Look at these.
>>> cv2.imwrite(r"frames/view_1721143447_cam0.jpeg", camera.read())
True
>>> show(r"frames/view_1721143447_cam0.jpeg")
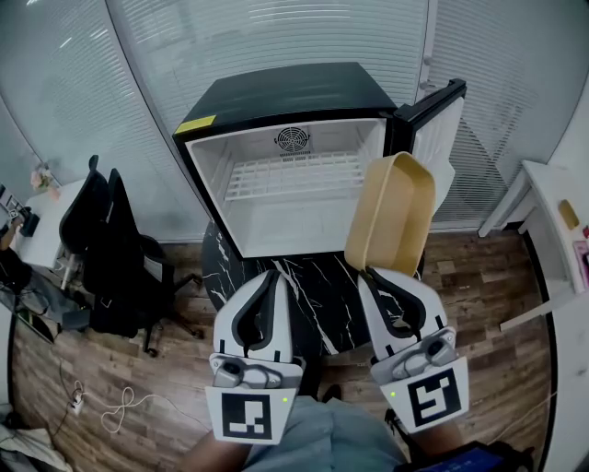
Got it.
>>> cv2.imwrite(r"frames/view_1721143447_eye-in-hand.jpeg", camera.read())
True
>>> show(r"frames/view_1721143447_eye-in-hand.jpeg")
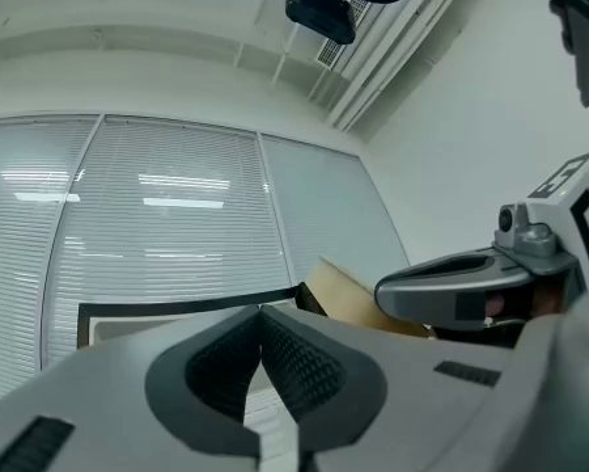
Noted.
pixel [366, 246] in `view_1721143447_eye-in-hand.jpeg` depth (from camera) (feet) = 4.5
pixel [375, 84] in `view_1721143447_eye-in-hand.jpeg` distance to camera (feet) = 4.9
